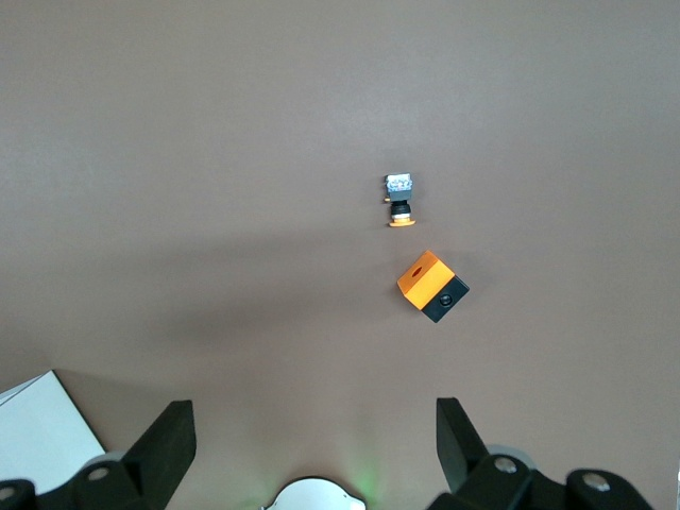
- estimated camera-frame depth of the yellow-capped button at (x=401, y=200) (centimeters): 59.9
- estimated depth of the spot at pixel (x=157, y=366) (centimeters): 67.6
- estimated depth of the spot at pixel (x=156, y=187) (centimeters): 61.6
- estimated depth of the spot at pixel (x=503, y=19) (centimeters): 57.2
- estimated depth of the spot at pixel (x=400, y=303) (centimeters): 66.0
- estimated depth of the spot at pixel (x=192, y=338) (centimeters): 66.6
